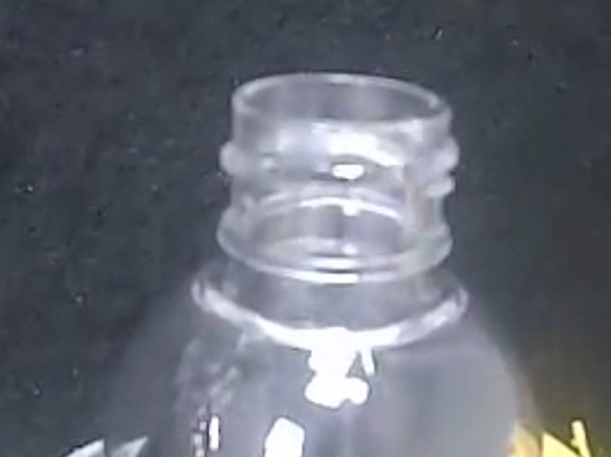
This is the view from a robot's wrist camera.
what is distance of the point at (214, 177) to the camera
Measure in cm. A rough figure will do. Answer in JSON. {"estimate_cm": 22}
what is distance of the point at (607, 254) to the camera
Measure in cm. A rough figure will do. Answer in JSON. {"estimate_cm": 23}
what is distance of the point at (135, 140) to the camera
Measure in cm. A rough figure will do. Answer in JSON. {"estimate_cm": 22}
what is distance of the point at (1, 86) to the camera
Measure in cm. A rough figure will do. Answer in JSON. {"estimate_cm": 22}
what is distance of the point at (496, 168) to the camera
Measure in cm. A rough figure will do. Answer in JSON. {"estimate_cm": 23}
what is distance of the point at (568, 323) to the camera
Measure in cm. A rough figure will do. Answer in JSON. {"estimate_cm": 22}
